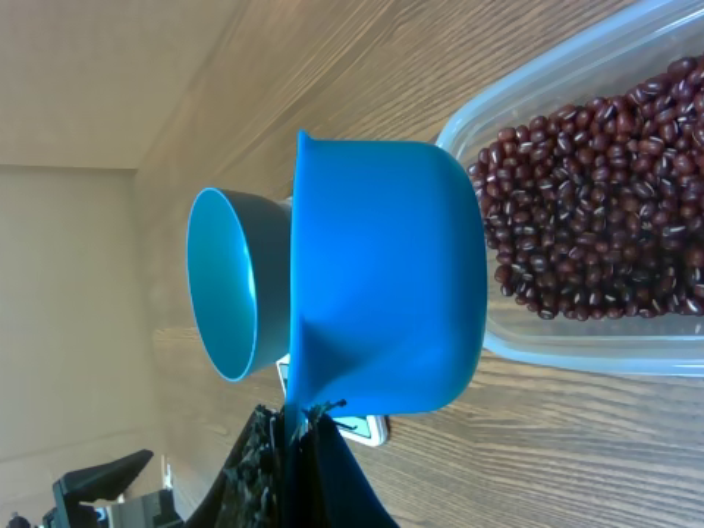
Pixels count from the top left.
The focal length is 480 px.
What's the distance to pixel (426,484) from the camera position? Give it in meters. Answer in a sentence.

Pixel (426,484) sits 0.365 metres from the camera.

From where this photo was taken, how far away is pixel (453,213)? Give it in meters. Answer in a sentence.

The camera is separated from pixel (453,213) by 0.104 metres.

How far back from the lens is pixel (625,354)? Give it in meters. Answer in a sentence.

Measured from the camera, pixel (625,354) is 0.195 metres away.

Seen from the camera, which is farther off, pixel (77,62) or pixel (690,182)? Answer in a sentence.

Given pixel (77,62) and pixel (690,182), the farther one from the lens is pixel (77,62).

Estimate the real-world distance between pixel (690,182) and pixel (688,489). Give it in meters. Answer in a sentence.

distance from pixel (690,182) to pixel (688,489) is roughly 0.138 metres

